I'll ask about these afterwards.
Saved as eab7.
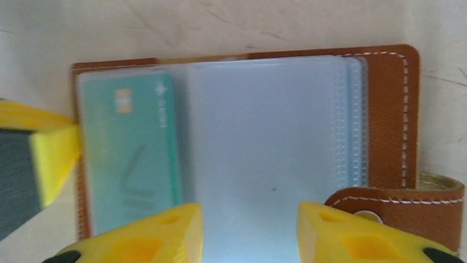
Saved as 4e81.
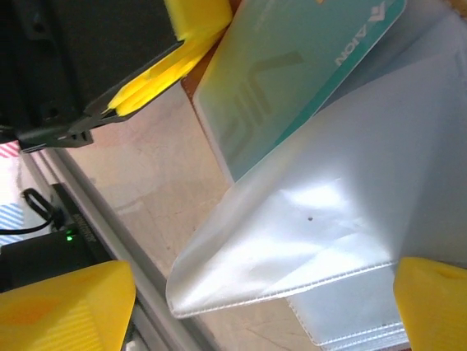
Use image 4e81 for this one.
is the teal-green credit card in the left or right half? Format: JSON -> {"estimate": "right"}
